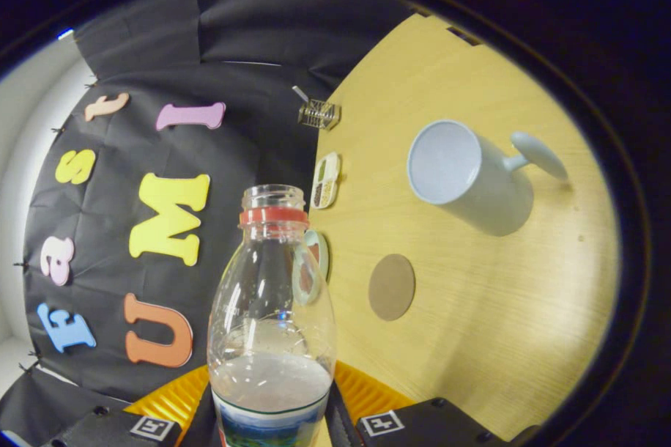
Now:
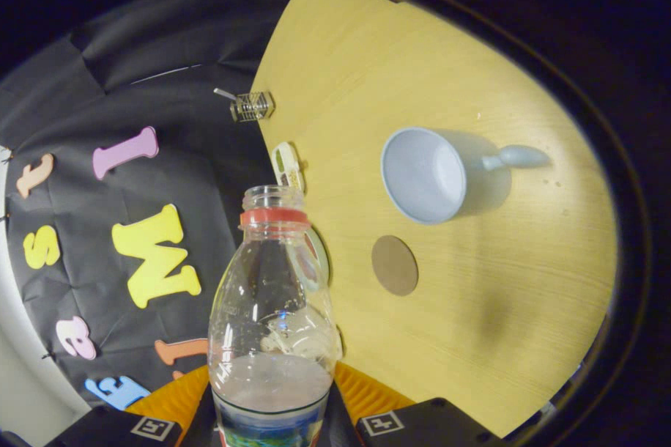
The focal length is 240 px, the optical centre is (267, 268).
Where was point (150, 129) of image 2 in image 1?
[222, 105]
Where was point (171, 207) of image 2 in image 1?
[206, 177]
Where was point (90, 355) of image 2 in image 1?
[60, 280]
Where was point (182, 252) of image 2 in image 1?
[196, 221]
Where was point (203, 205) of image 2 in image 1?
[235, 187]
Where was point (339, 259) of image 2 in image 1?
[339, 274]
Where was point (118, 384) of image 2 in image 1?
[69, 320]
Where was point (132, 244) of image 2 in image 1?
[155, 195]
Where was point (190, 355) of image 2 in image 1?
[153, 320]
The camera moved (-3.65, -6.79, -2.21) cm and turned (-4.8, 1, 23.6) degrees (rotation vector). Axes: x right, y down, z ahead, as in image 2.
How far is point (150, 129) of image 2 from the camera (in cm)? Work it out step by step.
In image 1: (222, 105)
Lens distortion: too large to triangulate
Estimated depth ~ 71.3 cm
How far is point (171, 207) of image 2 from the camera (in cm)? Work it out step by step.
In image 1: (206, 177)
Lens distortion: too large to triangulate
Estimated depth ~ 78.1 cm
